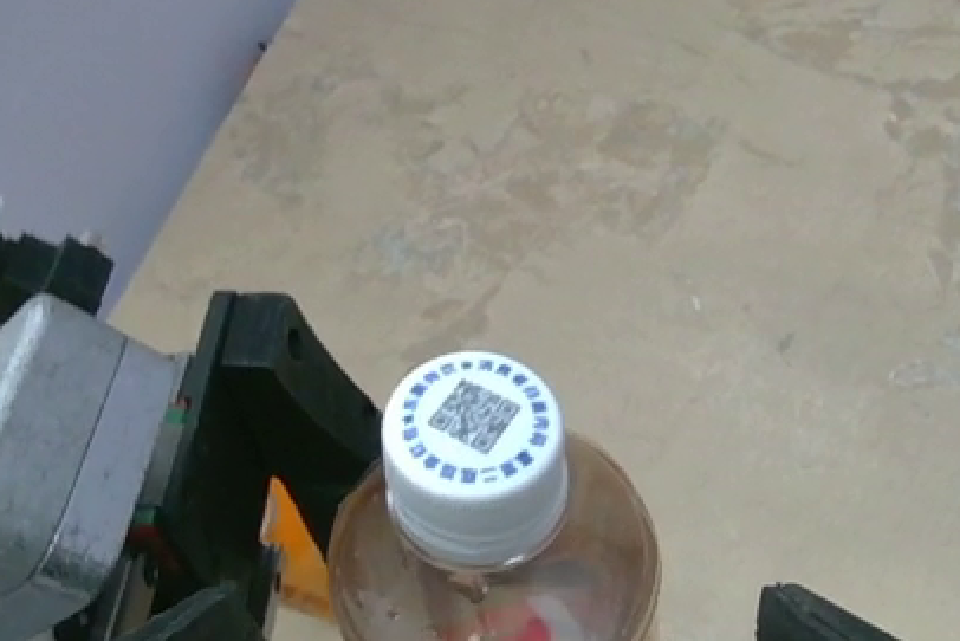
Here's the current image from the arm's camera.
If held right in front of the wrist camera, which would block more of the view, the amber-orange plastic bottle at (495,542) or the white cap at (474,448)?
the amber-orange plastic bottle
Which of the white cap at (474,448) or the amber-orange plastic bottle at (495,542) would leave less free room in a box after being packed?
the amber-orange plastic bottle
